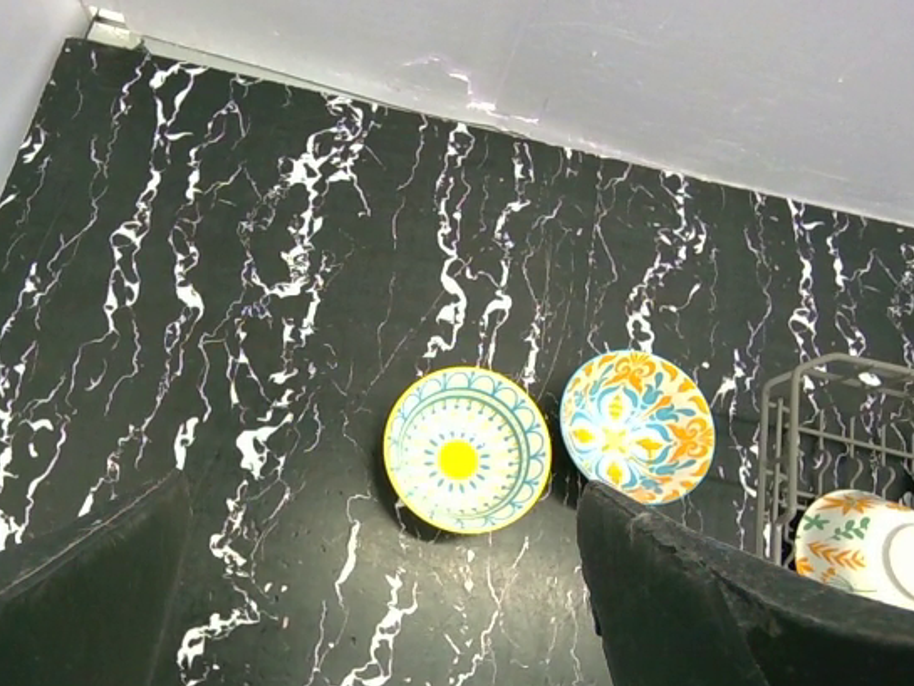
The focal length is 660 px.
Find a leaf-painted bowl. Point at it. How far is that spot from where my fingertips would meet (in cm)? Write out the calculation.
Where the fingertips would meet: pixel (380, 490), depth ≈ 14.9 cm
Leaf-painted bowl: pixel (465, 443), depth ≈ 51.9 cm
Ahead = object depth − fingertip depth = 51.9 − 14.9 = 37.0 cm
Right of the fingertips ≈ 6.2 cm
Down from the fingertips ≈ 1.0 cm
Straight-line distance = √(ahead² + right² + down²) = √(37.0² + 6.2² + 1.0²) = 37.5 cm
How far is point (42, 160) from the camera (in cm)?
56.3
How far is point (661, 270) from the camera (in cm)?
60.0
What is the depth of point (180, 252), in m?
0.553
